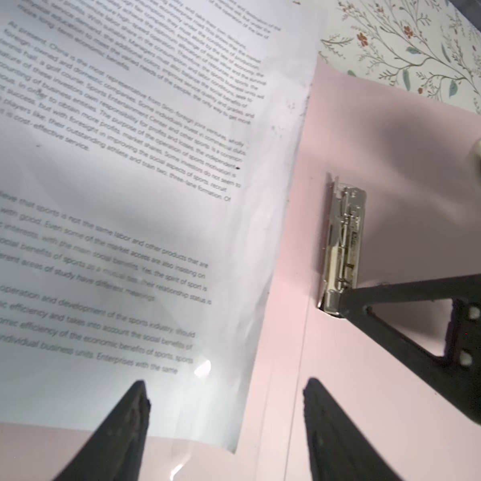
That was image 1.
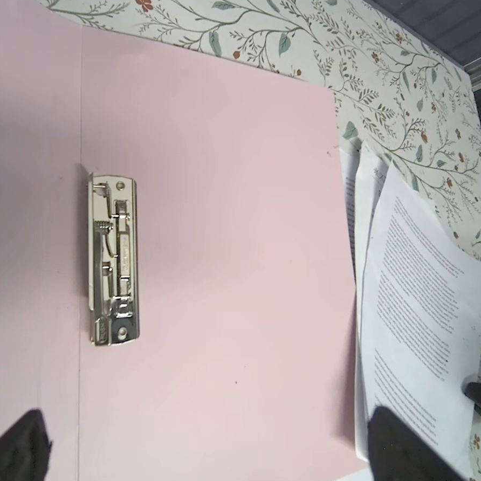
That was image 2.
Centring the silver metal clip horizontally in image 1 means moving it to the left.
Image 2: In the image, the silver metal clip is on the left.
